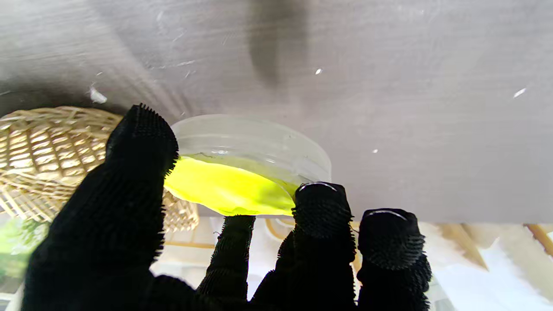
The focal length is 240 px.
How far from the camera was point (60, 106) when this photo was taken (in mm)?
212

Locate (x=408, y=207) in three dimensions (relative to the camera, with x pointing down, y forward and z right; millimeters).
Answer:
(75, 421, 249)

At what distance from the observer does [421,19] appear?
12.4 centimetres

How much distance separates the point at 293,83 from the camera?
172mm

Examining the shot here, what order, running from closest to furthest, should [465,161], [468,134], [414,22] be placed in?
1. [414,22]
2. [468,134]
3. [465,161]

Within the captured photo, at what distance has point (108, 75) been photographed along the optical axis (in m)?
0.176

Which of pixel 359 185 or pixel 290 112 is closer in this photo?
pixel 290 112

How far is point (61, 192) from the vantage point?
34.7cm

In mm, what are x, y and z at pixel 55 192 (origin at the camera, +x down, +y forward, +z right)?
(40, 344, -316)

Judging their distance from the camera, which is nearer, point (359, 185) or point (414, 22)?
point (414, 22)

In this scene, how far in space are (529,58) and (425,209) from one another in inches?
13.69

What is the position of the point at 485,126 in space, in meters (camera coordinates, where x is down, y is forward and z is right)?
(-0.034, 0.203, 0.188)

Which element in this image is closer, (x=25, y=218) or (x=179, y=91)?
(x=179, y=91)

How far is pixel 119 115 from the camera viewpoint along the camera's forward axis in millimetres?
212

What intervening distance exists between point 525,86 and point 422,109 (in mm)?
63

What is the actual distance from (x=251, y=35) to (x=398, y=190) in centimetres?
31.2

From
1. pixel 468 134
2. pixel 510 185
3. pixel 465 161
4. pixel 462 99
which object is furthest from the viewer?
pixel 510 185

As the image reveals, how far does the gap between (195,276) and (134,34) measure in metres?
0.499

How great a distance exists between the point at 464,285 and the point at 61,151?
75.0 cm

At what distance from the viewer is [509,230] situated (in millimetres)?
566

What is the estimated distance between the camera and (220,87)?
0.180 meters

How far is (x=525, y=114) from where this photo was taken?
0.185 metres

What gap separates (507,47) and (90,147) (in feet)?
0.938
